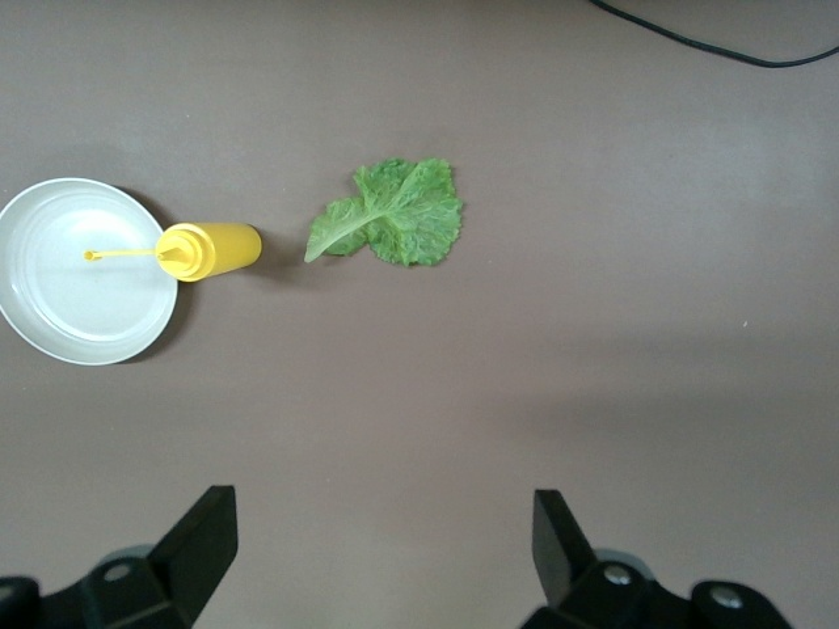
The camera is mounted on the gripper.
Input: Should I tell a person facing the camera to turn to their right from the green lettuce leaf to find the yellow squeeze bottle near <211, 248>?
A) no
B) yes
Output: B)
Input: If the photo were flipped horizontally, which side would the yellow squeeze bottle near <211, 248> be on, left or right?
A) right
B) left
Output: A)
